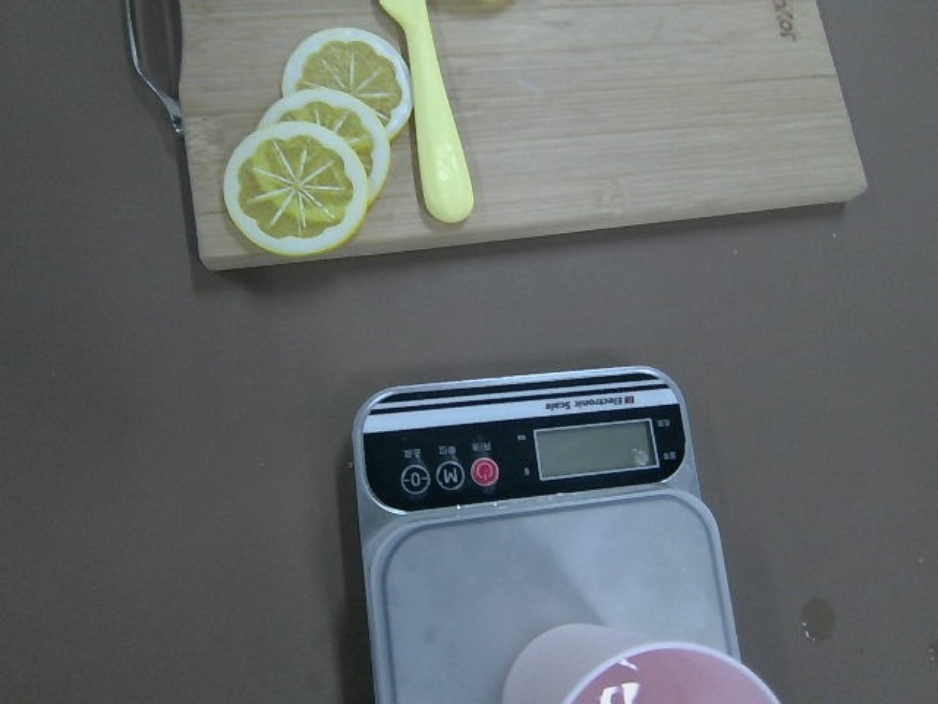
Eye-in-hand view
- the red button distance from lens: 28.0 cm
